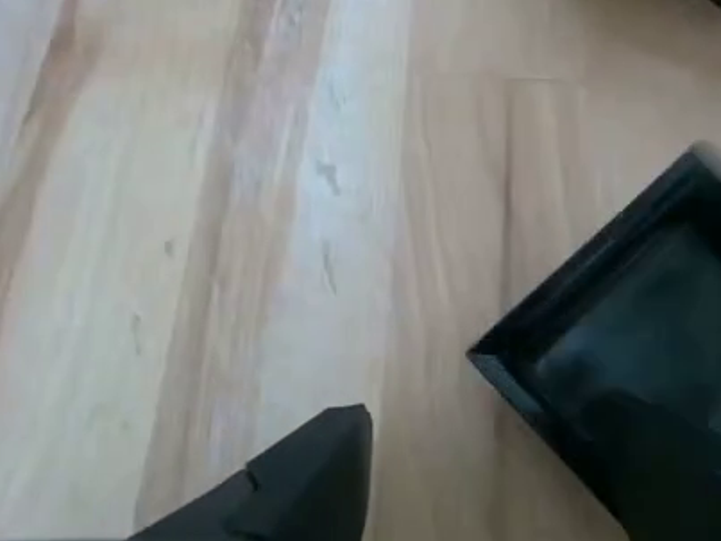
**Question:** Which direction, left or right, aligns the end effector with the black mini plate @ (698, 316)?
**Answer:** It's right for the black mini plate @ (698, 316).

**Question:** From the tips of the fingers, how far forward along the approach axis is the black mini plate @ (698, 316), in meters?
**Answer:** 0.009 meters ahead.

